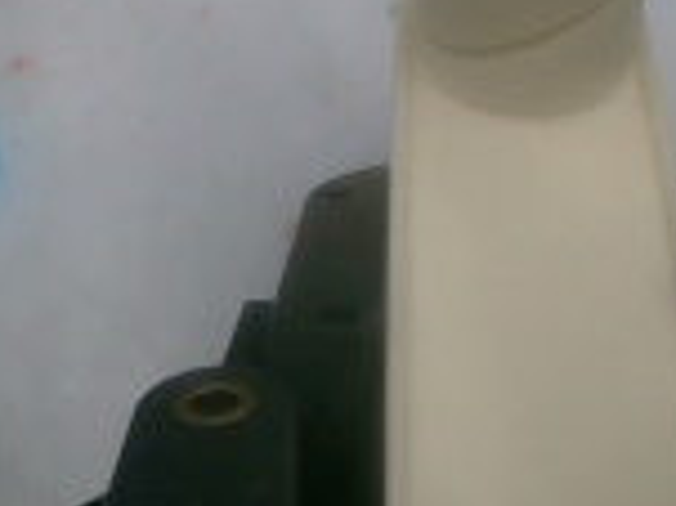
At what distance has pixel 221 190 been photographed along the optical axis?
0.206 metres

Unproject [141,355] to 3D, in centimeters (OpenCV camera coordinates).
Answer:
(-3.6, 1.9, 18.9)

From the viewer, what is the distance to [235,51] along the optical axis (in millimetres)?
223

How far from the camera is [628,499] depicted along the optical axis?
7.3 centimetres

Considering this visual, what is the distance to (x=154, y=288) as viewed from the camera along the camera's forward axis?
0.196 m

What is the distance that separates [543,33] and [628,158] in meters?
0.015

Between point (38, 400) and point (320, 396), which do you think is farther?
point (38, 400)

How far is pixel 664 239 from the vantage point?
86 millimetres

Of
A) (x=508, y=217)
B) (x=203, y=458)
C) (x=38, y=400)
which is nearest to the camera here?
(x=203, y=458)

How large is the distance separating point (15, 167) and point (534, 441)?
158mm

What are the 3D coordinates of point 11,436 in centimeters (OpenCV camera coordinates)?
(-5.8, 3.3, 18.2)

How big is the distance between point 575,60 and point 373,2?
5.63 inches

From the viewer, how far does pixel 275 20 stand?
8.96 inches

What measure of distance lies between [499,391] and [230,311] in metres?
0.119

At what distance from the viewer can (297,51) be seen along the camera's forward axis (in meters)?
0.224

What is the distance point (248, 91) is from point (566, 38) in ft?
0.433

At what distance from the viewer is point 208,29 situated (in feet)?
0.741

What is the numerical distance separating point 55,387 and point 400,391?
121mm

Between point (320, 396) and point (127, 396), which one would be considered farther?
point (127, 396)

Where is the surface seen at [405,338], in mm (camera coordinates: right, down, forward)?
(6, 7, 83)

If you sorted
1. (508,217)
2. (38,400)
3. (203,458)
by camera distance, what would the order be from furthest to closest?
(38,400), (508,217), (203,458)

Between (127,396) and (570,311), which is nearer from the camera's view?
(570,311)

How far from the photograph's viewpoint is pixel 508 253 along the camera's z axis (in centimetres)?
8.7
